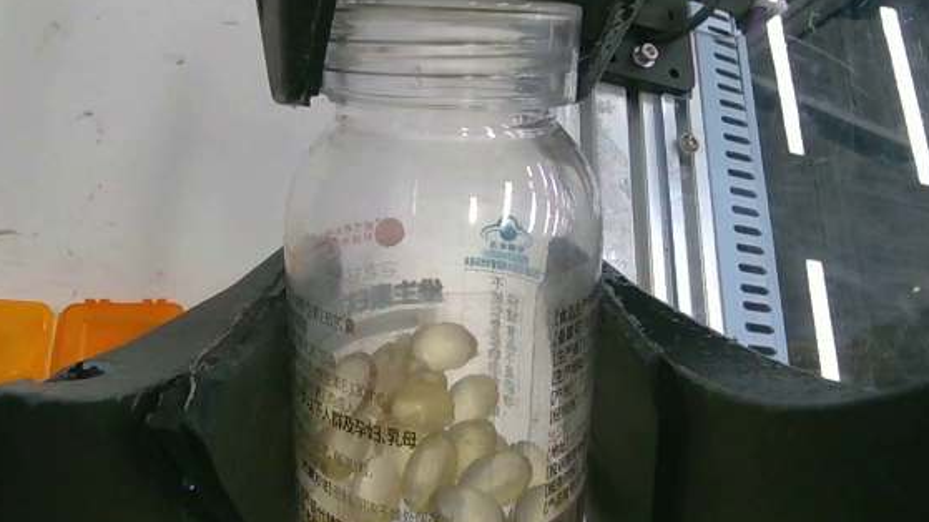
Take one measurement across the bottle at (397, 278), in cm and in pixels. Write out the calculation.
Physical size ≈ 4.7 cm
Opposite edges: (288, 278), (597, 278)
Size in the image = 597 - 288 = 309 px
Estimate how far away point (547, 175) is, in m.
0.09
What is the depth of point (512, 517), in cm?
9.2
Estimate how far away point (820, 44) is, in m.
0.42
